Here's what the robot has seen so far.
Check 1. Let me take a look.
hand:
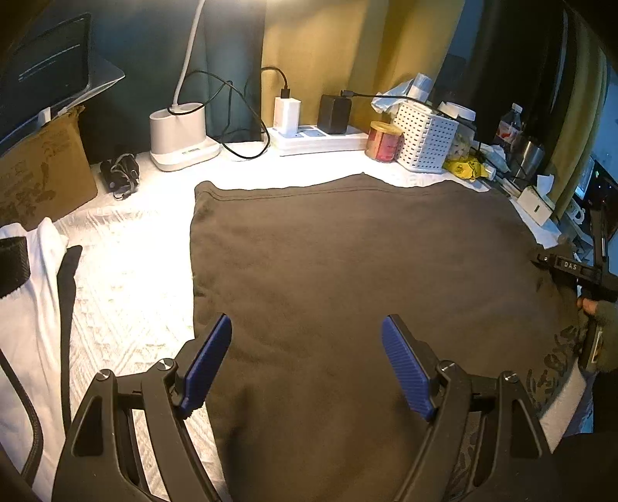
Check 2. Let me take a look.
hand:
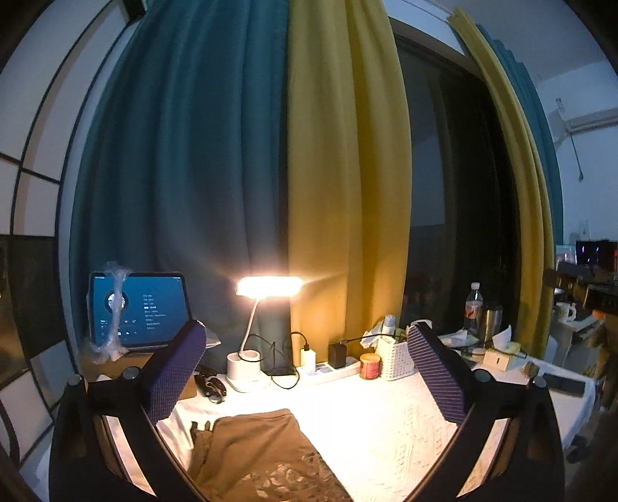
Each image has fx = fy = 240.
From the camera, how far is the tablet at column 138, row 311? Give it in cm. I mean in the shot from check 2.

about 39.5 cm

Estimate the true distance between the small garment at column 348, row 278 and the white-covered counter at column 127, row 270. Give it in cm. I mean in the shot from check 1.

about 19.1 cm

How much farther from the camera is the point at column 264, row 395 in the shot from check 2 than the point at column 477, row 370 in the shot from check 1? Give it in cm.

35.1 cm

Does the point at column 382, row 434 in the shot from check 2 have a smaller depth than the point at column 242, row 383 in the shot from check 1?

no

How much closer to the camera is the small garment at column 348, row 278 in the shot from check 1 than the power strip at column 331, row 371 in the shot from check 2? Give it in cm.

39.3 cm

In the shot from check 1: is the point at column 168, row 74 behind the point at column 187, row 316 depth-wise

yes

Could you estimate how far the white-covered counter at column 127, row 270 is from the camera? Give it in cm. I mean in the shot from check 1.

about 16.3 cm

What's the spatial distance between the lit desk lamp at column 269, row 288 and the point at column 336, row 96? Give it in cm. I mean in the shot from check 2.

about 49.1 cm

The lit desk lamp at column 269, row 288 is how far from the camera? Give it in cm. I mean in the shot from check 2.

about 46.3 cm

